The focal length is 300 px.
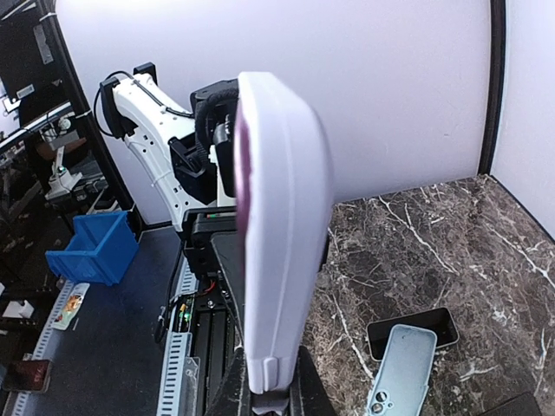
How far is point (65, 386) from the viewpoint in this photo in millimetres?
417

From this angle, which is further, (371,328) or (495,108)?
(495,108)

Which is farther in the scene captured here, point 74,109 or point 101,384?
point 74,109

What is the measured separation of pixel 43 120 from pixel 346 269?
0.858m

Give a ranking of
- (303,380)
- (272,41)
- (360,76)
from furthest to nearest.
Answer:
1. (360,76)
2. (272,41)
3. (303,380)

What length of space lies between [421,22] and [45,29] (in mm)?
829

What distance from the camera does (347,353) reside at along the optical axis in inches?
16.35

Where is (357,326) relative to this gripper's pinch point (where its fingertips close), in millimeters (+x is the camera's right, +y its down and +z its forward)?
(144, 141, 356)

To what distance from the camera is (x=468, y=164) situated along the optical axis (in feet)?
2.381

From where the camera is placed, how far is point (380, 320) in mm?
447

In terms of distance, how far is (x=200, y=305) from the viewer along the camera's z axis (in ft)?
1.769

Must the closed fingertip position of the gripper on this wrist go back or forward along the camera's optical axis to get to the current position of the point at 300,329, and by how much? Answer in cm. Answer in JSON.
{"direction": "back", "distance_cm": 3.8}

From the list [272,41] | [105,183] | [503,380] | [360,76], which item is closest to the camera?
[503,380]

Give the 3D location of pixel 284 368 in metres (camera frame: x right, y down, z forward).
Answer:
(0.004, 0.037, 0.062)

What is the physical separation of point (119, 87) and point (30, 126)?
20.26 inches

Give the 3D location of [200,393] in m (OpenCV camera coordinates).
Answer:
(-0.108, 0.291, 0.398)

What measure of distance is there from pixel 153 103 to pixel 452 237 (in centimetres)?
60.2

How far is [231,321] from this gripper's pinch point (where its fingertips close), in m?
0.442

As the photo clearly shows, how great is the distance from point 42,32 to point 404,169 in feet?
3.383

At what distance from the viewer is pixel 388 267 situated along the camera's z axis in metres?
0.529

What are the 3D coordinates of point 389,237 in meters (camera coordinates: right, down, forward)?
(0.253, 0.059, 0.590)

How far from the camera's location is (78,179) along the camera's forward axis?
1.123 metres

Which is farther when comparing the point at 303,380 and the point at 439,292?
the point at 439,292

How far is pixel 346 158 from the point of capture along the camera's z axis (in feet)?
2.311

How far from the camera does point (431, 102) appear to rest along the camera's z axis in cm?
62.4

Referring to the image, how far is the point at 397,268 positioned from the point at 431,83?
1.450ft

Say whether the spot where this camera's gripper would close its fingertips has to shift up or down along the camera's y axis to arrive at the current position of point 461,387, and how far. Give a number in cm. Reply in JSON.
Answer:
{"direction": "down", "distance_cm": 20.8}
